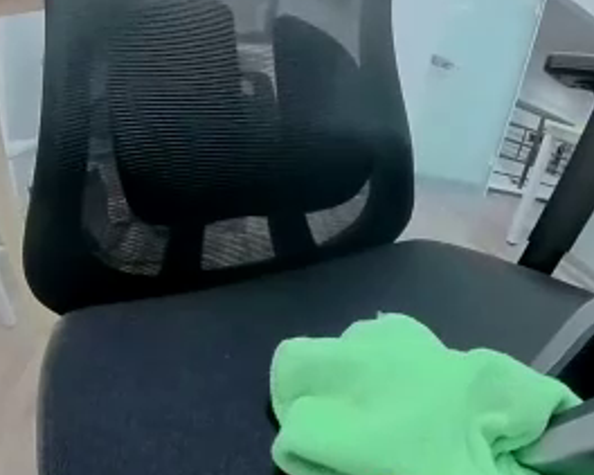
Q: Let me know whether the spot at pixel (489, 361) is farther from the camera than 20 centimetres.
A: No
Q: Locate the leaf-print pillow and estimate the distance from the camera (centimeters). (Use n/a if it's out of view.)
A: n/a
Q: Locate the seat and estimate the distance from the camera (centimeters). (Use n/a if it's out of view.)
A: (149, 406), 17 centimetres
